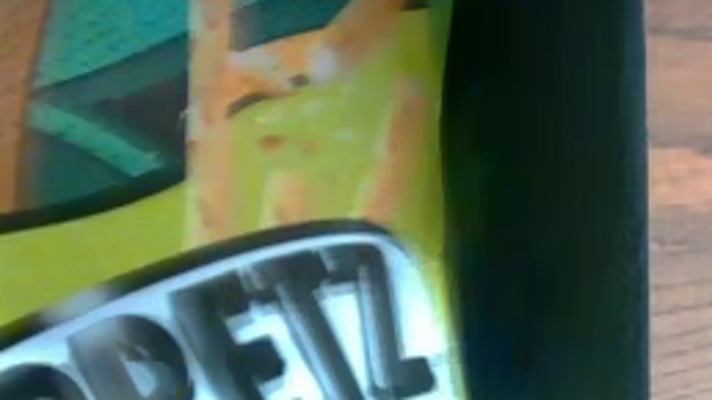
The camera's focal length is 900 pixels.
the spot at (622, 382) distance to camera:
0.116 metres
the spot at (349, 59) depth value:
0.120 metres
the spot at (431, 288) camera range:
0.124 metres
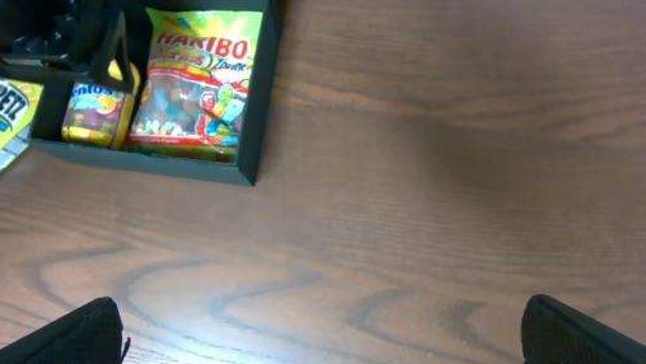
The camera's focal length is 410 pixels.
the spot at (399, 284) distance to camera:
0.410 metres
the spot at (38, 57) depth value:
0.279 metres
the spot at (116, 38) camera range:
0.316 metres
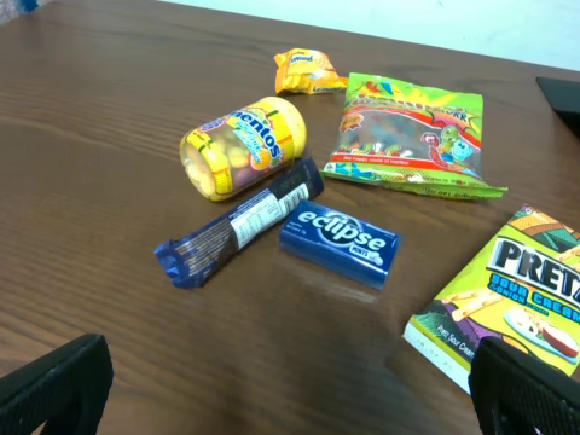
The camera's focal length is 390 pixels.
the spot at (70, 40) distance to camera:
0.502 metres
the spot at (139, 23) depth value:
0.548 metres
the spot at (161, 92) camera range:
0.426 metres
